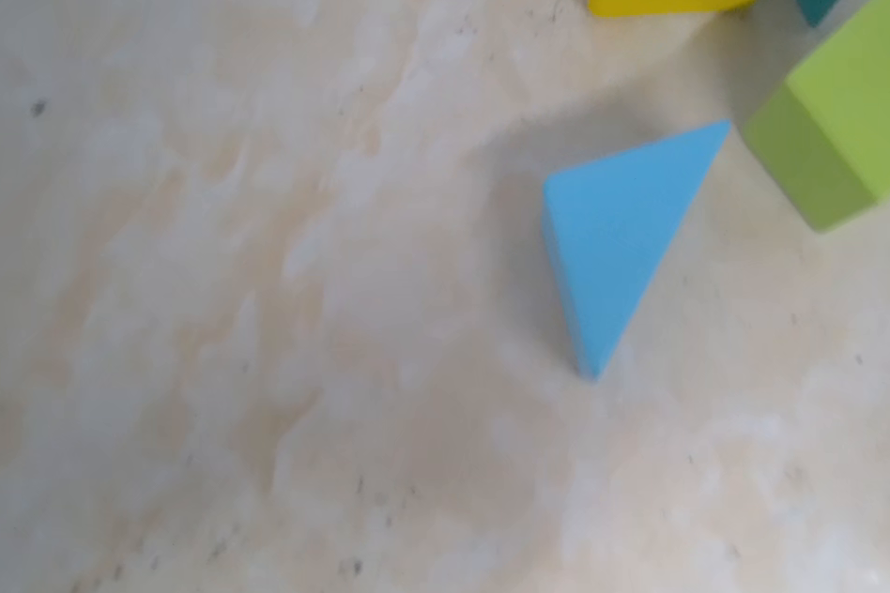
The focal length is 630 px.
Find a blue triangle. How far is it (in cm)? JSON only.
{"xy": [618, 204], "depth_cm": 12.1}
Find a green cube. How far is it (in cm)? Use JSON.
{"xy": [881, 98], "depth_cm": 11.8}
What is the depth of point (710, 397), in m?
0.15
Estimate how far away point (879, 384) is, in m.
0.15
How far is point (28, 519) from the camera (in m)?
0.15
